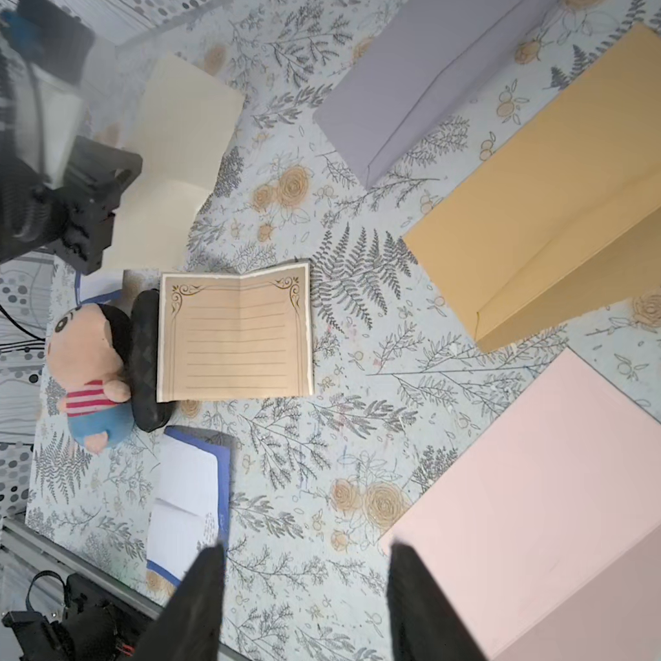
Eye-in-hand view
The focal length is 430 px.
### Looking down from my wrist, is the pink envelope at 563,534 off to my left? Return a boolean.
False

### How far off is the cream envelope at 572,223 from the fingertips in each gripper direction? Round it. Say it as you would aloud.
Right twenty centimetres, up zero centimetres, forward twenty-six centimetres

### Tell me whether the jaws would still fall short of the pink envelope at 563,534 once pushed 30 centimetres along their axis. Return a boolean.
False

